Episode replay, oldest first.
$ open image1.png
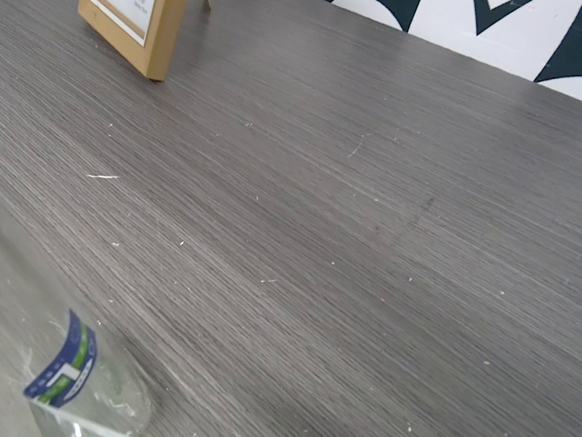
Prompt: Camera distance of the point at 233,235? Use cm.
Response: The camera is 24.8 cm from the point at 233,235.

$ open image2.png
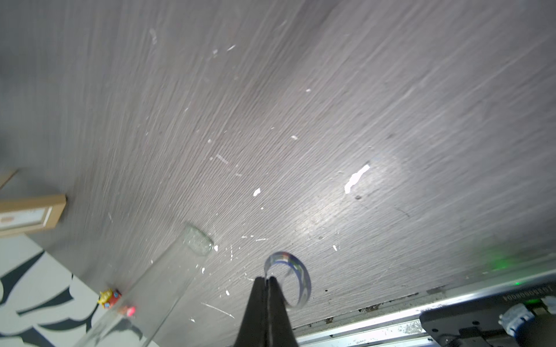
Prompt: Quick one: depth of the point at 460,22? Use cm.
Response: Depth: 12.4 cm.

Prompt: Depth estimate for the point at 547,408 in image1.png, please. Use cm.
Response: Close to 21.2 cm.

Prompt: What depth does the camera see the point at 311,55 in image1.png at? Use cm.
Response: About 40.6 cm.

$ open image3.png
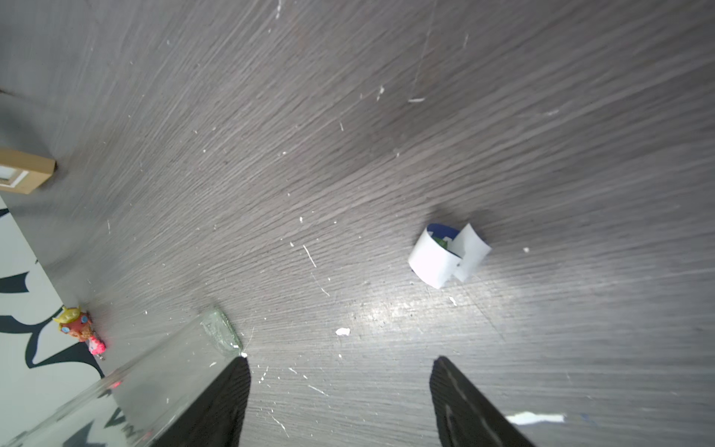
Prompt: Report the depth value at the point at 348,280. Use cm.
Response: The point at 348,280 sits about 16.4 cm away.

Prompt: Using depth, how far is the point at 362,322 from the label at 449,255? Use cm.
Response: It comes to 8.2 cm.

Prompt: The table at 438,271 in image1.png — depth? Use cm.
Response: Maybe 25.6 cm.

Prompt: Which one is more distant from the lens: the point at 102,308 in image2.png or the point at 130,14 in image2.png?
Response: The point at 102,308 in image2.png, by depth.

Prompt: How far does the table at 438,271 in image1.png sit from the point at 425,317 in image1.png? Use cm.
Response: Estimated: 3.3 cm.

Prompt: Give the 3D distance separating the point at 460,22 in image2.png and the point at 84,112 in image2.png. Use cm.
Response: Looks like 42.5 cm.

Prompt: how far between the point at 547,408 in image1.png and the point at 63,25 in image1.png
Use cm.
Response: It's about 49.0 cm.

